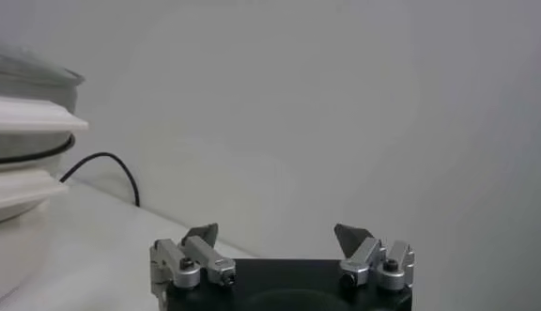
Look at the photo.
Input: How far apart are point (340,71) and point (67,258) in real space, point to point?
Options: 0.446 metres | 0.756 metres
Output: 0.446 metres
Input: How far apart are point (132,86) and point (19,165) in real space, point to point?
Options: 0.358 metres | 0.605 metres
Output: 0.358 metres
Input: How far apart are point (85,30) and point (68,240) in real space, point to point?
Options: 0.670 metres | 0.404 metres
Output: 0.404 metres
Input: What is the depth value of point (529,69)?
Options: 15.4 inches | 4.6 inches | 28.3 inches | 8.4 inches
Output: 15.4 inches
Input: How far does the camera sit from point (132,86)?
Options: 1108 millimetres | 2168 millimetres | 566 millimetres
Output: 566 millimetres
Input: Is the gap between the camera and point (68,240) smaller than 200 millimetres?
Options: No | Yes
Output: No
